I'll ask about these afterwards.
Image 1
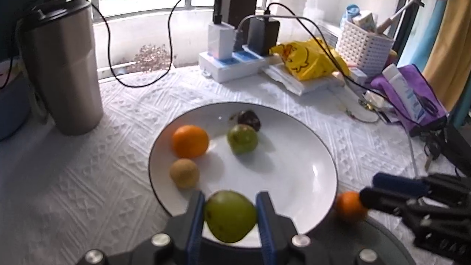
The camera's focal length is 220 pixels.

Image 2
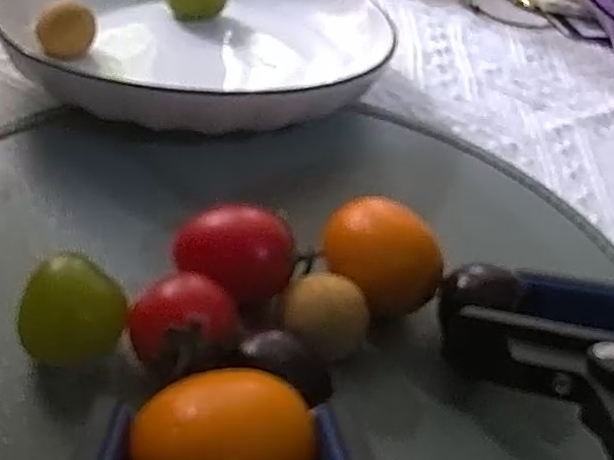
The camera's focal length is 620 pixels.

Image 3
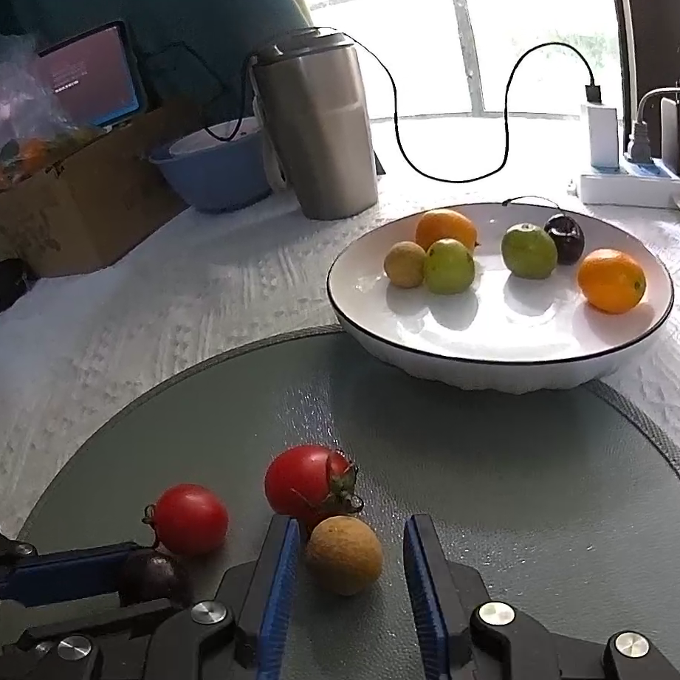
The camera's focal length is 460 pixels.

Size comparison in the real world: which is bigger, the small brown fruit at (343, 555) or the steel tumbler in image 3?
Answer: the steel tumbler
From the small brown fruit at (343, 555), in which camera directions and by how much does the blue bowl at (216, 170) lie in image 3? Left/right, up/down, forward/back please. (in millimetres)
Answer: left by 129 millimetres / up by 279 millimetres / forward by 262 millimetres
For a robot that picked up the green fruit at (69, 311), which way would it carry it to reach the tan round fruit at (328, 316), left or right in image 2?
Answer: right
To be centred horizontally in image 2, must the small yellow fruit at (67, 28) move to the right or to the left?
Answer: right
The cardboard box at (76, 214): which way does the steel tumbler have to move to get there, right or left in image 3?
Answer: left
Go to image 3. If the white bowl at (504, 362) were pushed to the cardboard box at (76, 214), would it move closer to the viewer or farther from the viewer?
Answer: farther
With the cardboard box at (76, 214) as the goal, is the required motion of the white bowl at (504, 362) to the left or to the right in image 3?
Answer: left
